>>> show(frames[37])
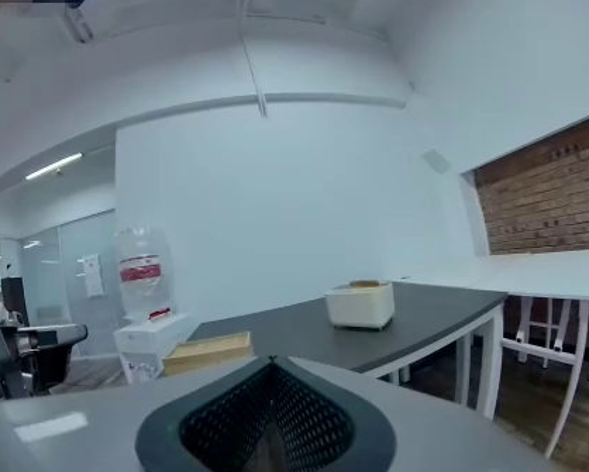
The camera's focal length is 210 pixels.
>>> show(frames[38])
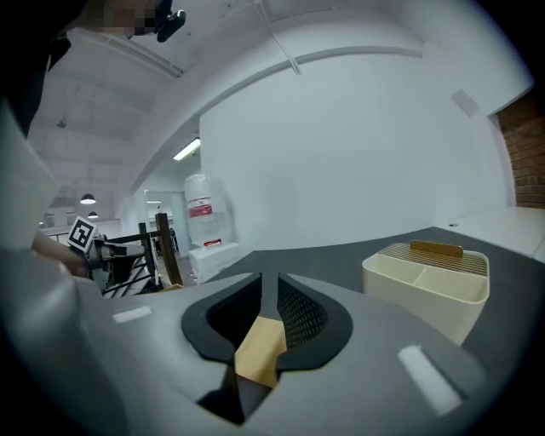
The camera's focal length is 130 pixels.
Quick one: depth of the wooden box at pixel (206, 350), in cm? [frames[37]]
44.9 cm
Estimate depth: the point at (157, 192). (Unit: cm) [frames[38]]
323.4 cm
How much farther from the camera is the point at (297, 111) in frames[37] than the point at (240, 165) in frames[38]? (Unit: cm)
45.9 cm
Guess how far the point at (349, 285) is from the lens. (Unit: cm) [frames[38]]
30.5 cm
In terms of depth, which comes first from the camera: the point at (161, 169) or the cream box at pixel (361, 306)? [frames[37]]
the cream box at pixel (361, 306)
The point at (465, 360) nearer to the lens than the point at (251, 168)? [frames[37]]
yes
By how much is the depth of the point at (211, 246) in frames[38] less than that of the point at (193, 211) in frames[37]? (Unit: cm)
40.4 cm
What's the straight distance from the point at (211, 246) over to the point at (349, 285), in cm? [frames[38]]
67.7 cm
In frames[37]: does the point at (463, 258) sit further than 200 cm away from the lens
no
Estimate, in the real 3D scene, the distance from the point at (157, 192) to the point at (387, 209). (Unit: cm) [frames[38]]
501.5 cm
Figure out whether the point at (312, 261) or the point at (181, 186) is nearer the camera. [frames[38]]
the point at (312, 261)
